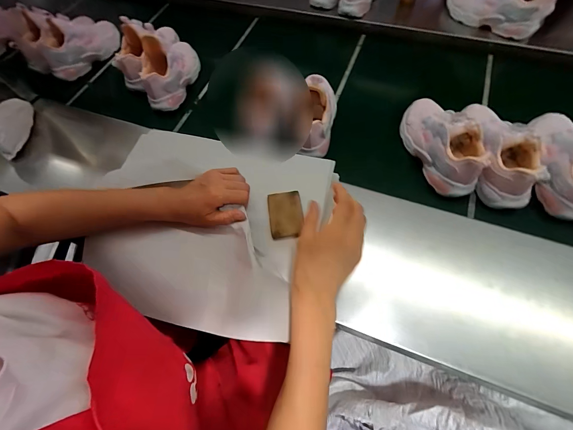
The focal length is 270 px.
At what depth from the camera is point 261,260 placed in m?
0.382

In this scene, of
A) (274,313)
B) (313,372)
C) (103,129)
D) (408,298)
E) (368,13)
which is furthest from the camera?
(408,298)

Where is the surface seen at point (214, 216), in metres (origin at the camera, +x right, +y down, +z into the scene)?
(-0.100, 0.003, 0.383)

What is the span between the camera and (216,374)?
0.386 meters

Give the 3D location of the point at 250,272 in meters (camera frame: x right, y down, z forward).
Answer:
(-0.045, 0.071, 0.342)

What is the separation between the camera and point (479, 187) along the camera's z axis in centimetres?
48.8

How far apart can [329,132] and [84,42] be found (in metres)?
0.685

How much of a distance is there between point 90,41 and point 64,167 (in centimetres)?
37.3

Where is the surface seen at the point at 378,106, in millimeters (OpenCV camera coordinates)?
(360, -428, 1080)

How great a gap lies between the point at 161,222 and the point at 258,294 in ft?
0.626

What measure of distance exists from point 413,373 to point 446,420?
17.0cm

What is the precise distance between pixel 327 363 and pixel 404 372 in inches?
20.90

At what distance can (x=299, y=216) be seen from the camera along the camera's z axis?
16.31 inches

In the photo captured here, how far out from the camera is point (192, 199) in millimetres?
378

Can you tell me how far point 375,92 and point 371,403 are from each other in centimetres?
98.2

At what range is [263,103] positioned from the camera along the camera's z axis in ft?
1.810

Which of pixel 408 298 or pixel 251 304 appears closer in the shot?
pixel 251 304

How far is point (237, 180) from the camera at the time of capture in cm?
39.9

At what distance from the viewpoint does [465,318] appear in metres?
1.084

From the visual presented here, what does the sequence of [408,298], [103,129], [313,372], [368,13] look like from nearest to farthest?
1. [313,372]
2. [103,129]
3. [368,13]
4. [408,298]

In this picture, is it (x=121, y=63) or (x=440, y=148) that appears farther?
(x=121, y=63)

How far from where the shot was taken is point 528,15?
600mm

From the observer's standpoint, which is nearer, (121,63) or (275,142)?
(275,142)
